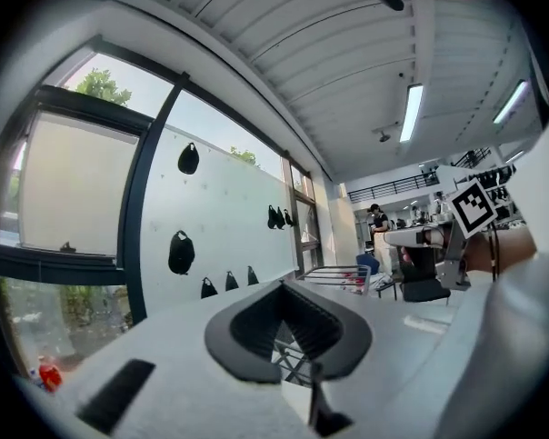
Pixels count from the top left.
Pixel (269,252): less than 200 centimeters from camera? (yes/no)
yes
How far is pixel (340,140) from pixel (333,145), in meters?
Approximately 0.20 meters.
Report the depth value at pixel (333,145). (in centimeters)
Estimated at 242 centimeters.
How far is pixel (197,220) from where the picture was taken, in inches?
34 inches or so.
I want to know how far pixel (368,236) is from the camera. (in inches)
Depth: 104 inches.
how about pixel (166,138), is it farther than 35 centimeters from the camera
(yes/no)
yes
